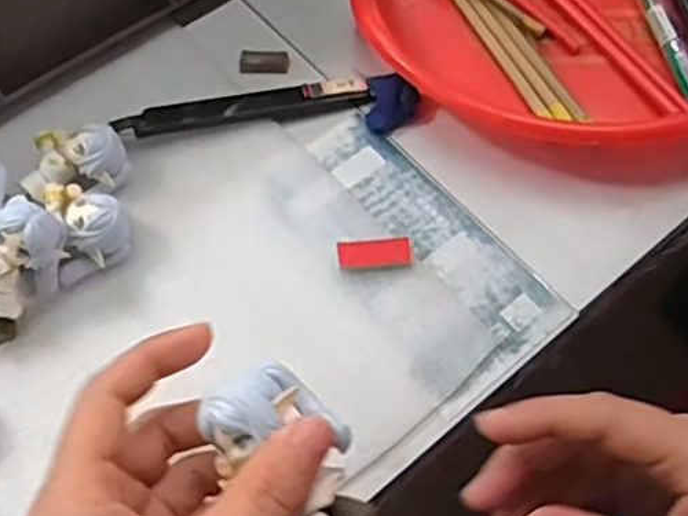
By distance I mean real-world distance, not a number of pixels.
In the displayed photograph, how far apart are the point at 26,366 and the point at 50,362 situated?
1.0 centimetres

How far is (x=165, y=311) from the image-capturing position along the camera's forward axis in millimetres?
360

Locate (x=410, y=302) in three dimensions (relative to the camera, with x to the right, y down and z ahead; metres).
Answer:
(0.031, 0.020, 0.352)

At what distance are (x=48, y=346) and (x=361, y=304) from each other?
14.2 cm

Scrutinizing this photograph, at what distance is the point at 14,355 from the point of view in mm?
355

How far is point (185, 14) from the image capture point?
1.455 feet

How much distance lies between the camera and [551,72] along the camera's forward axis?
15.93 inches

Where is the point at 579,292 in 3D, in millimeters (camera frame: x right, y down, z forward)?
(112, 16, 357)

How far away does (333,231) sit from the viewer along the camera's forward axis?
14.69 inches

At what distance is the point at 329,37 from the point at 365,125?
67mm

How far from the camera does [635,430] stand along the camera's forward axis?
0.795 ft

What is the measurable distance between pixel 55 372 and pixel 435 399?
0.168 meters

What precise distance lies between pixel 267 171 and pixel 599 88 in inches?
7.21

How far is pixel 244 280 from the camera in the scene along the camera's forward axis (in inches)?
14.42

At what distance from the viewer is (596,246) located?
36.7 cm

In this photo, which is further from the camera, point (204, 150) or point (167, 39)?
point (167, 39)

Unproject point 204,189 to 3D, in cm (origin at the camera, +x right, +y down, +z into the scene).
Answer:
(-6.9, -3.4, 38.9)

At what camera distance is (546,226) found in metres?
0.371

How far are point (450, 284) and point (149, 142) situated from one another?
0.557 feet

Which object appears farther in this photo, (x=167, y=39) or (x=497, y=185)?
(x=167, y=39)
